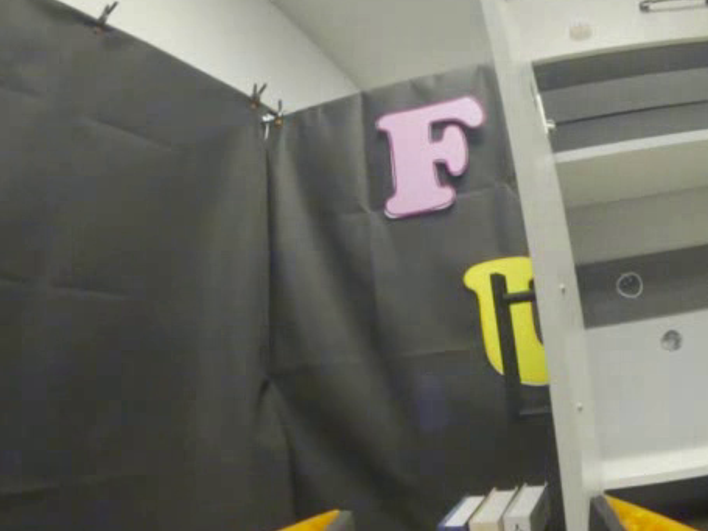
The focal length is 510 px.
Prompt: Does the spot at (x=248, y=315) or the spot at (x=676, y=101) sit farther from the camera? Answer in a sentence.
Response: The spot at (x=248, y=315) sits farther back.

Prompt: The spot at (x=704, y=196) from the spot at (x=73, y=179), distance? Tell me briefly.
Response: roughly 116 centimetres

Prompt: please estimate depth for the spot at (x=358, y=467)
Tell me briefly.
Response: 112 centimetres from the camera.

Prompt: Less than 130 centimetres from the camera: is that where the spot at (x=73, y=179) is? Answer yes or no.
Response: Yes.

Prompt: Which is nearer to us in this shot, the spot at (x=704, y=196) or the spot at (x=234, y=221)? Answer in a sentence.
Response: That would be the spot at (x=704, y=196).

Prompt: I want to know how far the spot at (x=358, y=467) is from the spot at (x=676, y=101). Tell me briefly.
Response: Roughly 114 centimetres.

